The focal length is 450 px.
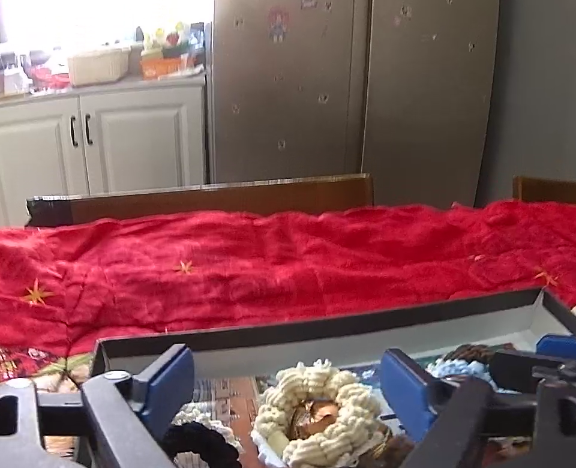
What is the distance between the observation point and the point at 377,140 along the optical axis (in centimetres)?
132.5

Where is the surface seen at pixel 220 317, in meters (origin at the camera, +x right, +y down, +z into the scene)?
(-0.051, 0.062, 0.328)

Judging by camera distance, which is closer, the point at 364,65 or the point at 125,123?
the point at 364,65

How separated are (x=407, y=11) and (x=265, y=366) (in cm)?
122.8

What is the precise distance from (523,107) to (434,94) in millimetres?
310

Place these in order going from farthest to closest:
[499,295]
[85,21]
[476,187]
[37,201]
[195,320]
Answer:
[85,21]
[476,187]
[37,201]
[195,320]
[499,295]

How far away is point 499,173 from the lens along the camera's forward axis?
143.2 centimetres

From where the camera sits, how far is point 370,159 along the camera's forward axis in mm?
1347

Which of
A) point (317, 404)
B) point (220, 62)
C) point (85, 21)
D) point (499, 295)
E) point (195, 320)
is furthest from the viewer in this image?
point (85, 21)

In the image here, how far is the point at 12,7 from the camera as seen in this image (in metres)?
1.569

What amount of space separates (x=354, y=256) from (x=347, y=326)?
0.479ft

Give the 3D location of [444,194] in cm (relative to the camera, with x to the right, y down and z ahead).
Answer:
(53.0, -13.6, 145.0)

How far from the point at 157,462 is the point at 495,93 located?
161.7 cm

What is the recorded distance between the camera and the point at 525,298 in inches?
11.88

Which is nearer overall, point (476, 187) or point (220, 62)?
point (220, 62)

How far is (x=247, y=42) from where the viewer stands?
1134 mm

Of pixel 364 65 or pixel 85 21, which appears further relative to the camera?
pixel 85 21

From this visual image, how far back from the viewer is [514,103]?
4.288ft

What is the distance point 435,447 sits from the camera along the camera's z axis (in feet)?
0.225

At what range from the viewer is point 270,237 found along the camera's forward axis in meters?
0.429

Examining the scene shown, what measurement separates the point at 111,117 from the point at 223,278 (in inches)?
52.45

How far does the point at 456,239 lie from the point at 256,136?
89.3cm

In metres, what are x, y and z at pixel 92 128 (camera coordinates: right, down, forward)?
(-0.703, -0.385, 1.472)
